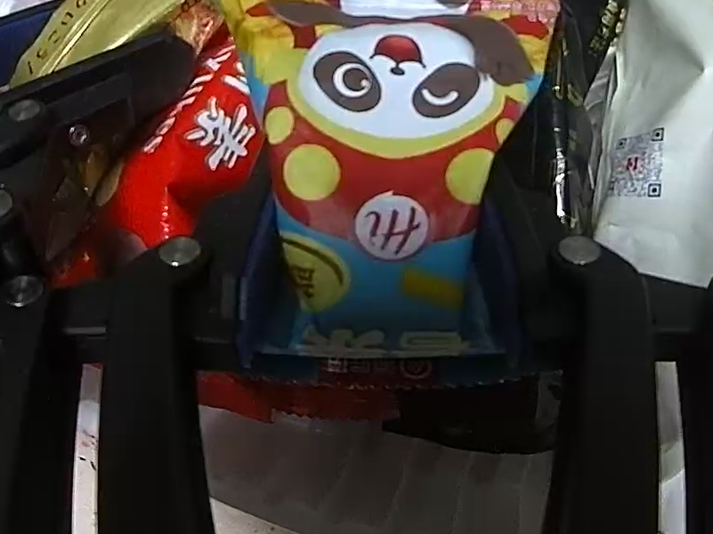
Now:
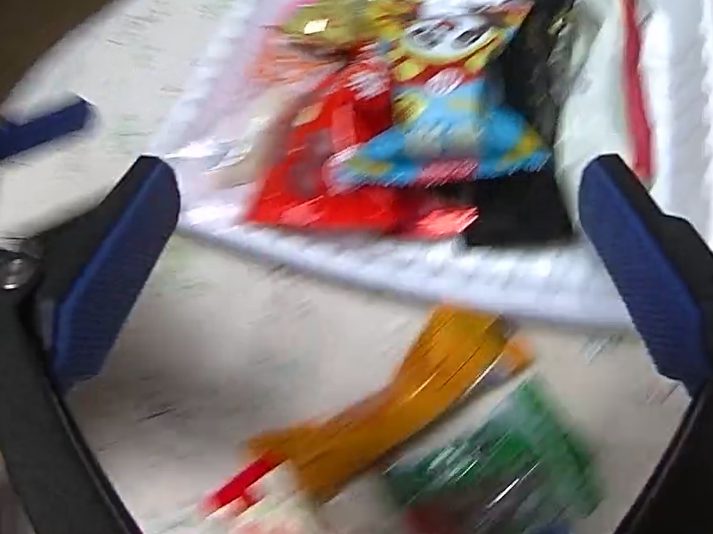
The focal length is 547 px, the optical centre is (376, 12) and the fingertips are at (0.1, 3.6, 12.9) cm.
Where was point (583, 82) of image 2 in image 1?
[652, 167]
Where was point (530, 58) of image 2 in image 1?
[556, 113]
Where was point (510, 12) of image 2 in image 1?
[523, 20]
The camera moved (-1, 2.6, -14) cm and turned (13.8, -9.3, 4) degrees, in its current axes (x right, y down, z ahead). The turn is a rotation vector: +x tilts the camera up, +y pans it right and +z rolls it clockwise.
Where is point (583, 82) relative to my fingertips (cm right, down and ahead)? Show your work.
Match in image 1: (652, 167)
Lens distortion: noticeable, but triangulation still works here
Without the rotation = (652, 167) rotated by (-13.8, 9.3, -4) degrees = (833, 323)
Parallax in x = 833 - 583 = 250 px
Pixels from centre = 833 - 376 = 457 px
Depth = (focal length * move right - pixels from centre * move ahead) / parallax = (547 * (-1) - 457 * (-14)) / 250 = (-547 - (-6398)) / 250 = 5851 / 250 = 23.4 cm
Right of the camera ~ 9.4 cm
Down from the camera ~ 3.1 cm
From the fingertips = (right, down, depth) - fingertips = (9.4, 3.1, 23.4) - (0.1, 3.6, 12.9) = (9.3, -0.5, 10.5) cm
If I closed now, would that point be between the fingertips? no
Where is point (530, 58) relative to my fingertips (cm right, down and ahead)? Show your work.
Match in image 1: (556, 113)
Lens distortion: small
Without the rotation = (556, 113) rotated by (-13.8, 9.3, -4) degrees = (694, 254)
Parallax in y = 254 - 58 = 196 px
Pixels from centre = 254 - 12 = 242 px
Depth = (focal length * move down - pixels from centre * move ahead) / parallax = (547 * 2.6 - 242 * (-14)) / 196 = (1422.2 - (-3388)) / 196 = 4810.2 / 196 = 24.5 cm
Right of the camera ~ 7.1 cm
Down from the camera ~ 2.1 cm
From the fingertips = (right, down, depth) - fingertips = (7.1, 2.1, 24.5) - (0.1, 3.6, 12.9) = (7.0, -1.5, 11.6) cm
If I closed now, would that point be between the fingertips? no
